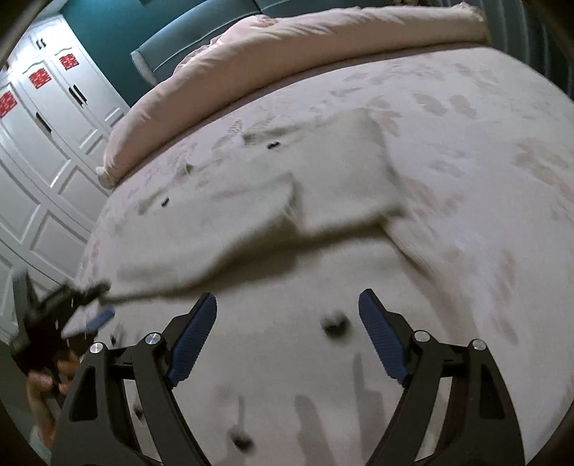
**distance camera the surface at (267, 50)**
45.4 cm.

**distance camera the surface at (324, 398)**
12.4 cm.

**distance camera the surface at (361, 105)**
30.0 cm.

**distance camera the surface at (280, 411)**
12.8 cm.

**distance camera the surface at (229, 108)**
55.7 cm.

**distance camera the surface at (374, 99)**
29.6 cm.

